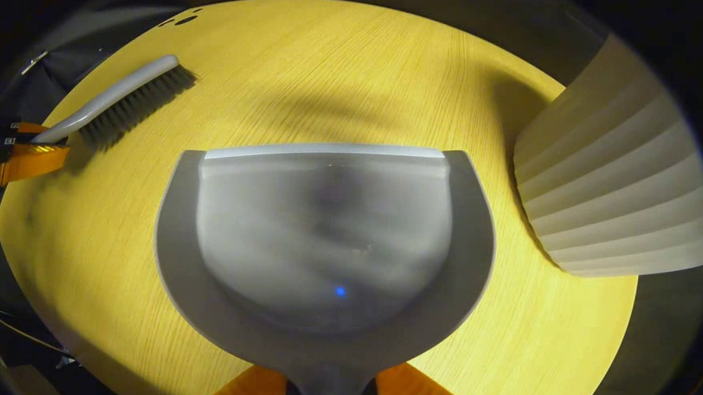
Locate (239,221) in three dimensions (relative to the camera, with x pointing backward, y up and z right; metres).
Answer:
(-0.168, -0.018, -0.079)

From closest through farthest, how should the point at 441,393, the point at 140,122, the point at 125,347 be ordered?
the point at 441,393
the point at 125,347
the point at 140,122

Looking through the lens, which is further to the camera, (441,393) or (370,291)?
(370,291)

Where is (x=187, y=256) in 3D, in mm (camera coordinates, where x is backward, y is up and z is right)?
(-138, -40, -106)

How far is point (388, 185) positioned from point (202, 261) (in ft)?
0.479

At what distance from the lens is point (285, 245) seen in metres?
0.166

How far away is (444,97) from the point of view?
0.249 metres

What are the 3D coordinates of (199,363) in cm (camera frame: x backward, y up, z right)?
(-13.0, -14.0, -11.6)

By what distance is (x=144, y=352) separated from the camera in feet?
0.402

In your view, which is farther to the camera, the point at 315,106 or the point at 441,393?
the point at 315,106

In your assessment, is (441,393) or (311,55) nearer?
(441,393)

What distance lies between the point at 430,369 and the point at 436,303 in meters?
0.074

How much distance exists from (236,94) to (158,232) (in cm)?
17.4

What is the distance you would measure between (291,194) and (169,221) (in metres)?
0.088

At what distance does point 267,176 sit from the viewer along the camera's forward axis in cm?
17.9

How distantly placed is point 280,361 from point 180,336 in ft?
0.340

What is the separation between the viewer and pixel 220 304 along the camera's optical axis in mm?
132

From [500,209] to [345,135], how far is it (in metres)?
0.155

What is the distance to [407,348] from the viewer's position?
0.116 meters

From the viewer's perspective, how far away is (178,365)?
0.125m

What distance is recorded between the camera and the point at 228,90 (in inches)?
8.81

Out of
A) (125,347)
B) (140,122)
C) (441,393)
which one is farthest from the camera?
(140,122)

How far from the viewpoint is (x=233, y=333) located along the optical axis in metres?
0.113
